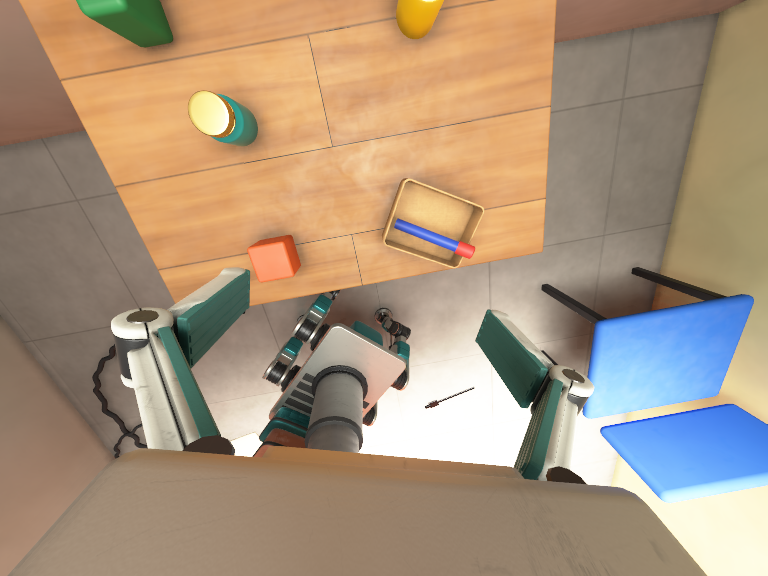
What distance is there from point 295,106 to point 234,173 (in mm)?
140

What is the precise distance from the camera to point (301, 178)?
17.68 inches

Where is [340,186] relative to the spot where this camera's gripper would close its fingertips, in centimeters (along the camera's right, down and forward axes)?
(-6.4, -18.0, 28.6)

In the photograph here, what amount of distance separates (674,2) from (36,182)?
8.186ft

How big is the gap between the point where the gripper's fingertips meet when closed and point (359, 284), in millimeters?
356

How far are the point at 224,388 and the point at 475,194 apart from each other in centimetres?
175.3

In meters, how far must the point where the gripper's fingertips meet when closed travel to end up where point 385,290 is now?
1.286

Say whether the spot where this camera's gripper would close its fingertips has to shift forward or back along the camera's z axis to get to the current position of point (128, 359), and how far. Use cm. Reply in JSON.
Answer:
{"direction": "back", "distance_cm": 8.0}

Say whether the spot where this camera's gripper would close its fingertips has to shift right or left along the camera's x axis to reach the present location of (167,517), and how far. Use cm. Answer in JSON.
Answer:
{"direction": "left", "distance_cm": 2.1}

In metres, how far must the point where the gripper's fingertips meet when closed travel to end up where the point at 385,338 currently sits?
1.424

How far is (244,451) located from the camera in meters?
1.809

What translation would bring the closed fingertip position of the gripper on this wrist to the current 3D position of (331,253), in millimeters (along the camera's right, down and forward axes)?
(-87, -74, 327)

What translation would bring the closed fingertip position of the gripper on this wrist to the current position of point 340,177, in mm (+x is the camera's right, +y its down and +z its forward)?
(-63, -193, 280)

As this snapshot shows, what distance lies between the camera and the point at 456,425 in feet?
6.125

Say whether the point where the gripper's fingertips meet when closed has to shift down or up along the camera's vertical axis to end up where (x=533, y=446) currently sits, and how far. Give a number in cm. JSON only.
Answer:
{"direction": "down", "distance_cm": 3.5}

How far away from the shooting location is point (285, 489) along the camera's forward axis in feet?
0.138

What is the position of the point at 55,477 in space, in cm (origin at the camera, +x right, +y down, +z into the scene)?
(-173.5, 100.1, 146.2)

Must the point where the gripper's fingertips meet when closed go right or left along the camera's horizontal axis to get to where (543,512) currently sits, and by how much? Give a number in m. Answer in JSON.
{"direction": "right", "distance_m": 0.035}

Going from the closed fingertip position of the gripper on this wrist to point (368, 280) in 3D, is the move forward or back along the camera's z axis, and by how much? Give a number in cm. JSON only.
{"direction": "forward", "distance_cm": 35.2}

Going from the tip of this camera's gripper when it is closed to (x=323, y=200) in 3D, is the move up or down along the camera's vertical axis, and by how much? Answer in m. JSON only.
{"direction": "up", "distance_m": 0.159}
